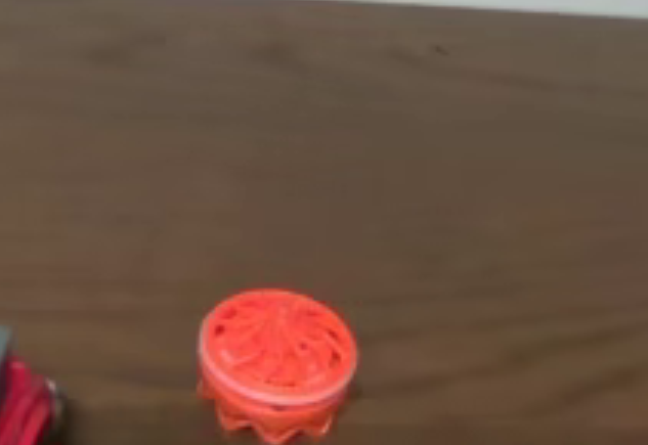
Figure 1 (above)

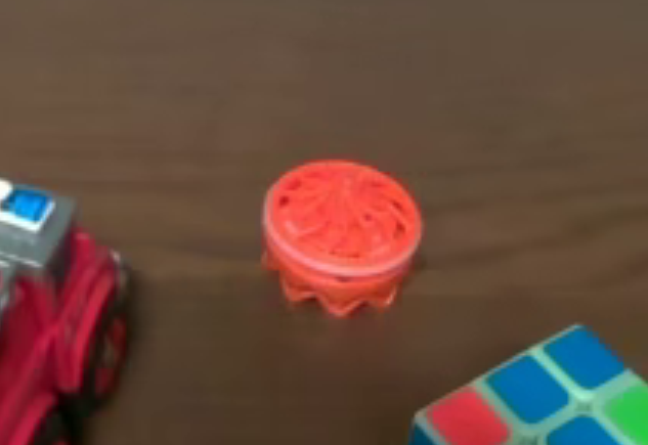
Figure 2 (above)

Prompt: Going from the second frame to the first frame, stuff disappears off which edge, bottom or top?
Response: Bottom.

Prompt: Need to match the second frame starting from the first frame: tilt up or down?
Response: Down.

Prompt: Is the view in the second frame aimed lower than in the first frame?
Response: Yes.

